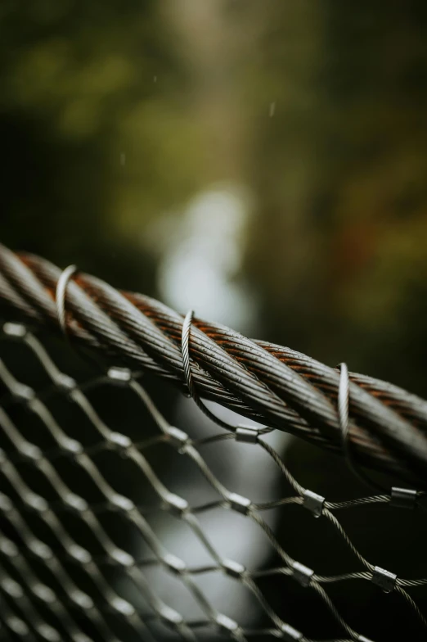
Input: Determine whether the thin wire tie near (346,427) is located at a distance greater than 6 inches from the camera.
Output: yep
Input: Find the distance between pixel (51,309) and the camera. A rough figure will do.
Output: Estimated at 37 centimetres.
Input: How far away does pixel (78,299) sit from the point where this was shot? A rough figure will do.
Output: The depth is 36 centimetres.
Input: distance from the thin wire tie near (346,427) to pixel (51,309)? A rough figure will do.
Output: I'd say 17 centimetres.
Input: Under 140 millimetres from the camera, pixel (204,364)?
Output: nope
